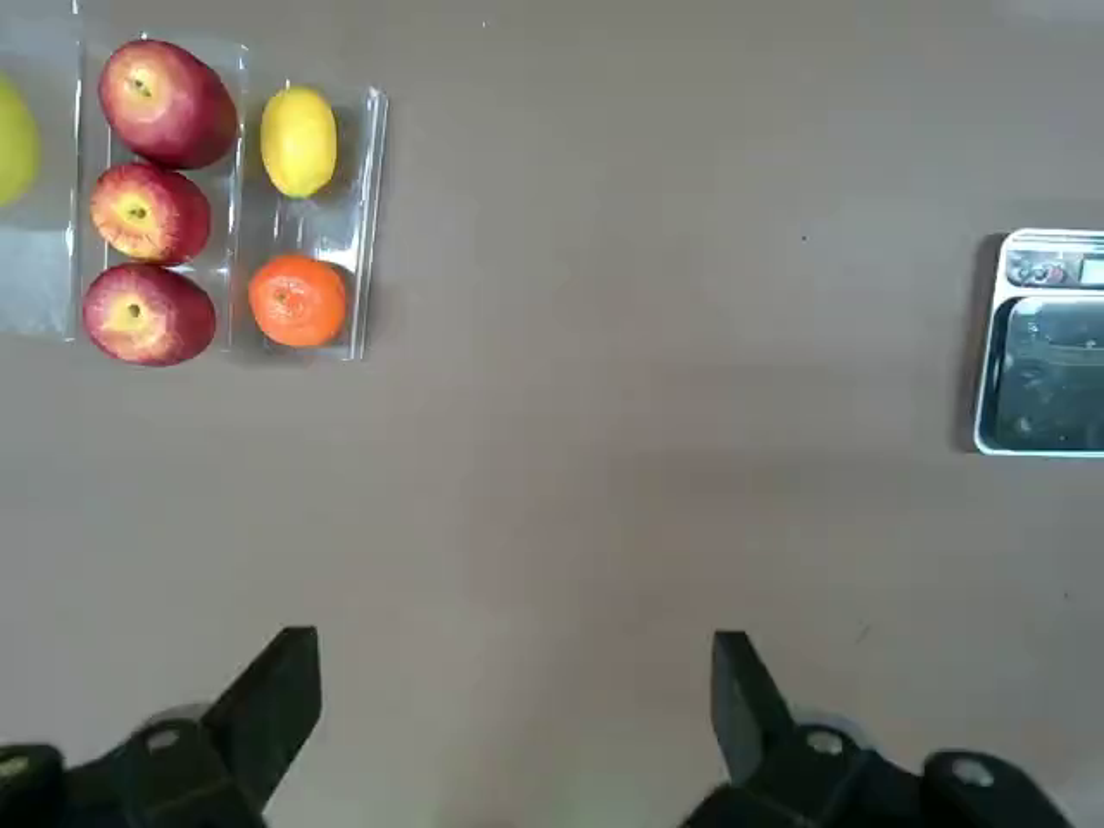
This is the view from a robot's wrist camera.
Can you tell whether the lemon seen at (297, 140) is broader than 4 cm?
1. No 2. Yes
2
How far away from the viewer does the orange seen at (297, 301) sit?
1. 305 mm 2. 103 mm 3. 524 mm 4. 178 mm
3
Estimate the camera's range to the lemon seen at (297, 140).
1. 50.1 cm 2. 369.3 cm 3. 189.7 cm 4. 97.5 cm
1
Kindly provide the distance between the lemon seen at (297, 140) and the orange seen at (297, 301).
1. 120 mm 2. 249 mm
1
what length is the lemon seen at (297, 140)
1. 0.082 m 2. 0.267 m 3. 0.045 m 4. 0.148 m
1
